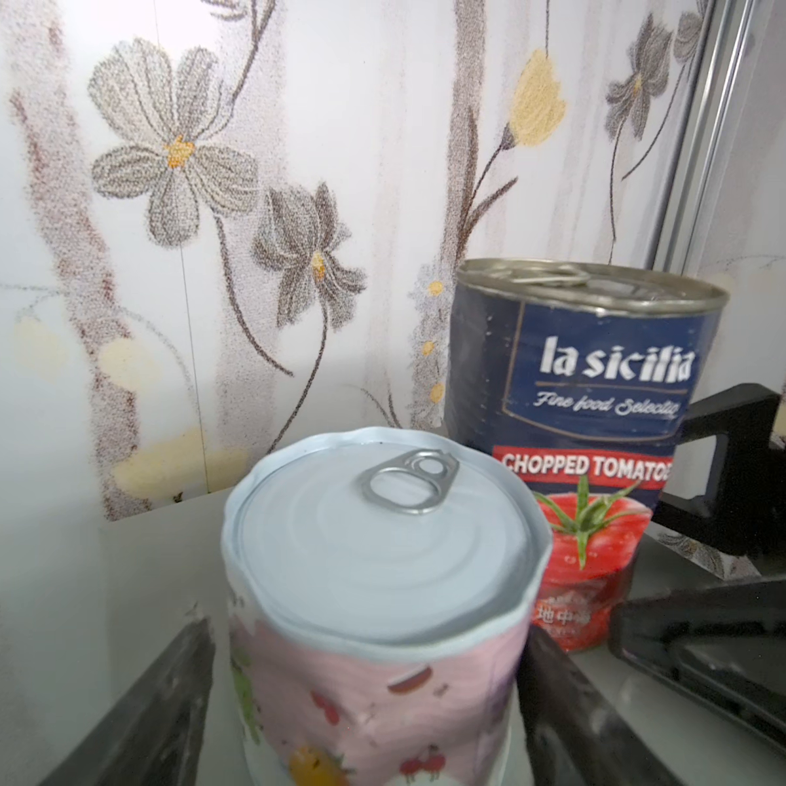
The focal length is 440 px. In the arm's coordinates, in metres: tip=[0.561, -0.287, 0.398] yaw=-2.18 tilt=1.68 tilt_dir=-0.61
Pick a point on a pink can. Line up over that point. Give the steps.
Pink can: pixel (374, 565)
Going straight down, the gripper lands at: (359, 641)
Offset right in the image: about 0.002 m
Offset up in the image: about -0.002 m
Image right, in the arm's axes = (cos(yaw), sin(yaw)) = (cos(-2.18), sin(-2.18)) = (-0.572, -0.820)
Image up, in the arm's axes = (-sin(yaw), cos(yaw)) = (0.820, -0.572)
Move = offset right * image right + offset up * image up = 0.002 * (-0.572, -0.820) + (-0.002) * (0.820, -0.572) = (-0.003, 0.000) m
New position = tip + move = (0.561, -0.287) + (-0.003, 0.000) = (0.558, -0.287) m
Length of the move = sqrt((-0.003)^2 + 0.000^2) = 0.003 m
Lined up before moving (within 0.02 m)? 0.003 < 0.02, so yes
